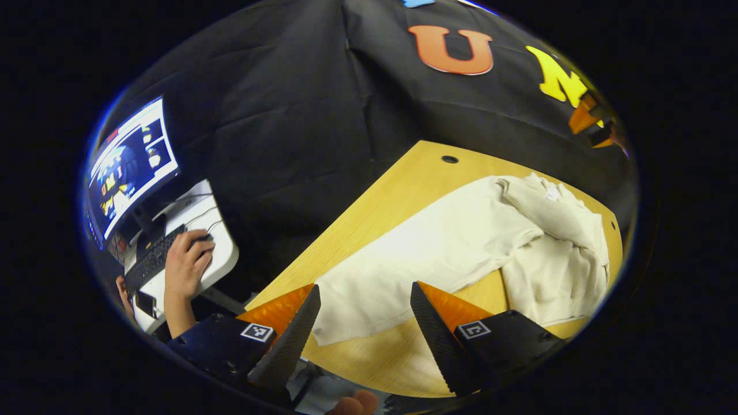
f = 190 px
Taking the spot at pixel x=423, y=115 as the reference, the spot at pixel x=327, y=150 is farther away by twelve centimetres.
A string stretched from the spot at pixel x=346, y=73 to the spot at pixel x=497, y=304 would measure eighty-seven centimetres.
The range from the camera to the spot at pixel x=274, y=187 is sixty-six centimetres.
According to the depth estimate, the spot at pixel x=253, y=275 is eighty-five centimetres from the camera.
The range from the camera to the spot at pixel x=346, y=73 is fifty-two centimetres.
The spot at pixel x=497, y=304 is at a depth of seventeen centimetres.
